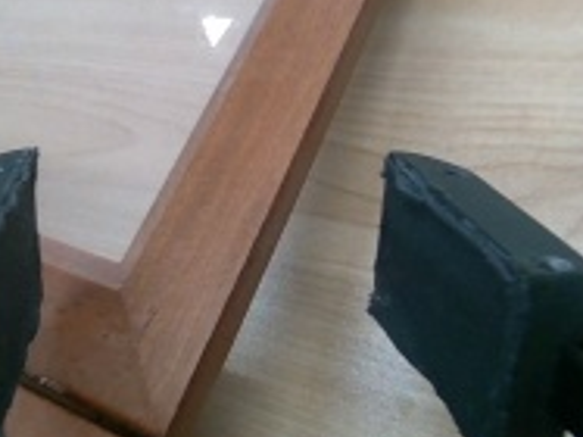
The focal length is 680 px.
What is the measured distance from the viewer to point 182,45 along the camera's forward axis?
0.182m

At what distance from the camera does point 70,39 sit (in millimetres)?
195

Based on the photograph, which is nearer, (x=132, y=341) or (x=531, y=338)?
(x=531, y=338)

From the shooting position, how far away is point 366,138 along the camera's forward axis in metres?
0.157

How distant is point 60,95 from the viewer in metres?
0.187

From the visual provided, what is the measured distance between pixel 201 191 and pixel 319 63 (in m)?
0.032

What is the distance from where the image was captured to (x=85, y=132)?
17.9 cm

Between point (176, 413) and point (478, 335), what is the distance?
40 millimetres

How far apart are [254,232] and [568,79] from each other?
8.1cm

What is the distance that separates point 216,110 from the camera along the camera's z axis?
0.123 metres

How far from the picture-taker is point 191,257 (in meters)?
0.106

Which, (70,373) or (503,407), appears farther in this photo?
(70,373)

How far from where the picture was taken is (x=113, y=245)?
0.163m

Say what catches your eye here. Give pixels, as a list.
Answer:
- glass lid (10, 20)

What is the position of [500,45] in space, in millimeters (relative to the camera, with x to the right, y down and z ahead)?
(44, -38, 156)

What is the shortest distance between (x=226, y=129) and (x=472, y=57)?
0.067m

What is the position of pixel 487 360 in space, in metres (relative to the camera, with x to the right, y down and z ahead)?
(0.020, 0.015, 0.079)

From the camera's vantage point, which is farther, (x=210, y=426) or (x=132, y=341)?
(x=210, y=426)
